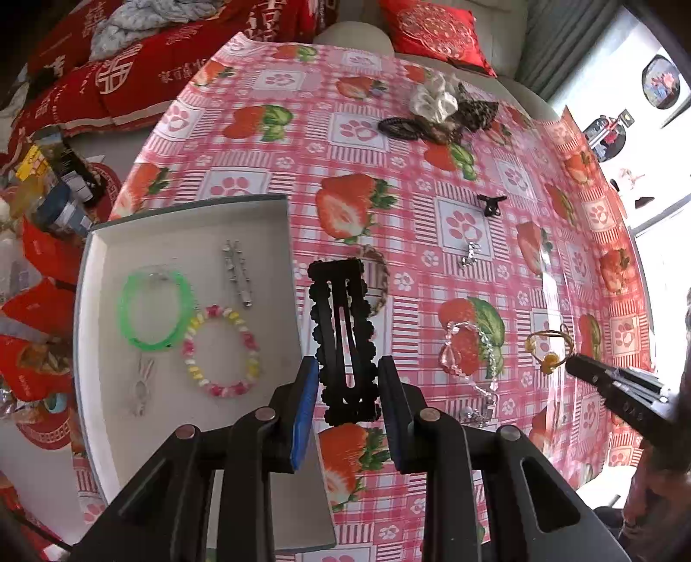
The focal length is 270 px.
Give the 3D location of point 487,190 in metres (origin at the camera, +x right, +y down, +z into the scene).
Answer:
(0.188, -0.141, 0.305)

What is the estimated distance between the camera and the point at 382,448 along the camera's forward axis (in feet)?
0.653

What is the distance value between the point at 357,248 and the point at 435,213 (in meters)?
0.103

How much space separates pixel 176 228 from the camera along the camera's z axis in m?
0.208

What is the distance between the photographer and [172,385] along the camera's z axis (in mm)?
175

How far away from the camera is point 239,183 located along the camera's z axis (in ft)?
0.793

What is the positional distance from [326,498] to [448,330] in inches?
7.10

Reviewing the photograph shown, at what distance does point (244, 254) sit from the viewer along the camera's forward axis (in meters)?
0.217

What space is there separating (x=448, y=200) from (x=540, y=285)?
162mm

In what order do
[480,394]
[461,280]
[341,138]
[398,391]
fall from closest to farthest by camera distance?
[398,391] < [480,394] < [461,280] < [341,138]

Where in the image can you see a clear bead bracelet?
(468, 348)

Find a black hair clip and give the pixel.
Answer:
[343, 341]

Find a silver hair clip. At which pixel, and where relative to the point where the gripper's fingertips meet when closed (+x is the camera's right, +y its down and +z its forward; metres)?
[236, 274], offset (-0.092, -0.052, 0.077)

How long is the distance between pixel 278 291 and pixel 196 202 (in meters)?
0.108

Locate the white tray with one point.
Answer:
(93, 276)

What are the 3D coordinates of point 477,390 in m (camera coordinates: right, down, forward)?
(0.126, 0.093, 0.227)

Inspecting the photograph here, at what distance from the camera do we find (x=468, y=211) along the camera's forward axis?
0.285 metres

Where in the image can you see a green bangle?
(153, 309)

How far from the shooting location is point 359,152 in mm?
279

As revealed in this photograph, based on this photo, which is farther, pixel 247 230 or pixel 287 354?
pixel 247 230

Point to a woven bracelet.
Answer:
(380, 276)

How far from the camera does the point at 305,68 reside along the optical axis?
32.5 centimetres

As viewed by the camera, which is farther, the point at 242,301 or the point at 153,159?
the point at 153,159
